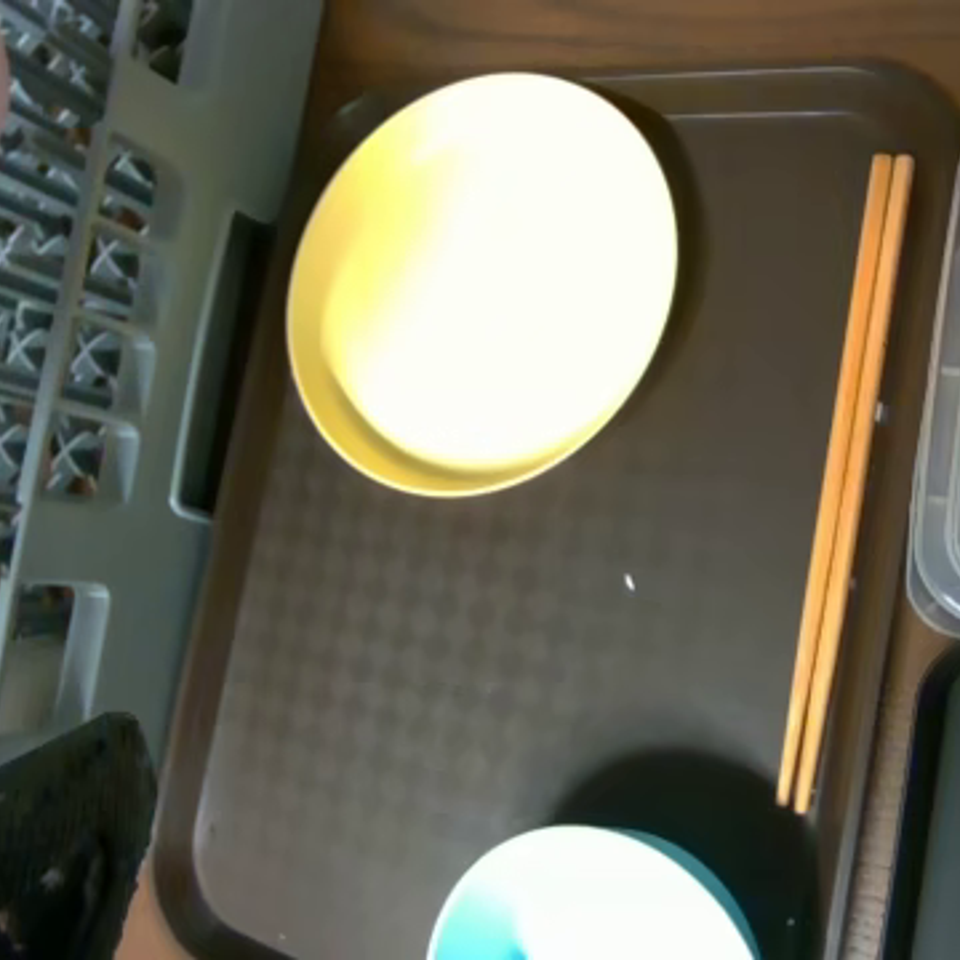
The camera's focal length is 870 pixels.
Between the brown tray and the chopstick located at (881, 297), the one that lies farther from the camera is the brown tray.
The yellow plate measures 18.5 cm across.
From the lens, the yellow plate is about 38.4 cm away.
